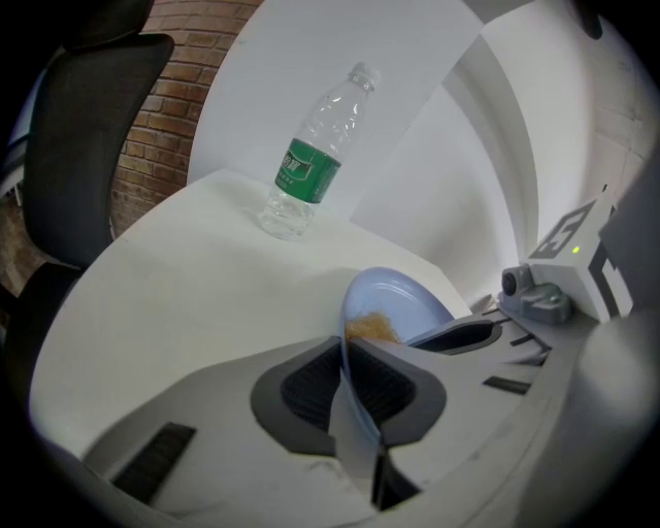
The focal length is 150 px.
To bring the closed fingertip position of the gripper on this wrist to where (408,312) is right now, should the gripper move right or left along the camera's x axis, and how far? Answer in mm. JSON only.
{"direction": "right", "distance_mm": 105}

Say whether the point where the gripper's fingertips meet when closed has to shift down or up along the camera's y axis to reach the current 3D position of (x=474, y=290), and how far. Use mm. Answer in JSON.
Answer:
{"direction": "down", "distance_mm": 258}

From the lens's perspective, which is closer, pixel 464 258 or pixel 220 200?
pixel 220 200

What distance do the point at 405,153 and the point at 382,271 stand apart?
0.488 metres

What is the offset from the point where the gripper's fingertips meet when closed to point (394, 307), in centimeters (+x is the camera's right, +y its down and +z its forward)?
(7.7, 1.4, 10.1)

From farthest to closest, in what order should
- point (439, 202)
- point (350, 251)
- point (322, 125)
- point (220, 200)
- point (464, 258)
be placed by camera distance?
point (464, 258) > point (439, 202) > point (350, 251) > point (220, 200) > point (322, 125)

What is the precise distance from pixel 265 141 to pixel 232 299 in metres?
0.311

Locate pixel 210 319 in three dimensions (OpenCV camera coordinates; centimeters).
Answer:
(-9.3, 4.3, 9.3)

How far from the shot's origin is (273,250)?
0.183m

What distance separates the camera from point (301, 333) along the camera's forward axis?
0.126 metres

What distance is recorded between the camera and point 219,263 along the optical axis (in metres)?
0.128

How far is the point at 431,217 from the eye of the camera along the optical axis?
64.3 centimetres

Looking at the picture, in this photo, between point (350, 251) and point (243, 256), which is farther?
point (350, 251)

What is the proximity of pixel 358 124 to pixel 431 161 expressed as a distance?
15.83 inches

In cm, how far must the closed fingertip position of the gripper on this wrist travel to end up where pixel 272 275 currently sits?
9.4

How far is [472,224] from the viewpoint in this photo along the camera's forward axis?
0.708m

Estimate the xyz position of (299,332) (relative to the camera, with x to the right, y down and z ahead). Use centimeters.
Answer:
(-3.1, 6.2, 12.6)

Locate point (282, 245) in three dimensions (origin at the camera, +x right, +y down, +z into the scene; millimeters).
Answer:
(-70, -20, 197)

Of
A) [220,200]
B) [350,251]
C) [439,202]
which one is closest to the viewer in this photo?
[220,200]

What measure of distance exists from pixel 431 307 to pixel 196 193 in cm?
41.7

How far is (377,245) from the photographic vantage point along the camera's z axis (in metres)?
0.379

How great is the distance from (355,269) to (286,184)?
0.159 m

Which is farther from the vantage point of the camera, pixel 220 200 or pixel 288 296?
pixel 220 200

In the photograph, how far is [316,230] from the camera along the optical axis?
0.899 ft

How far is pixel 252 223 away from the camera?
0.196 m

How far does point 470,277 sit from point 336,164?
154.6 cm

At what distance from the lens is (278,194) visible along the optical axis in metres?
0.166
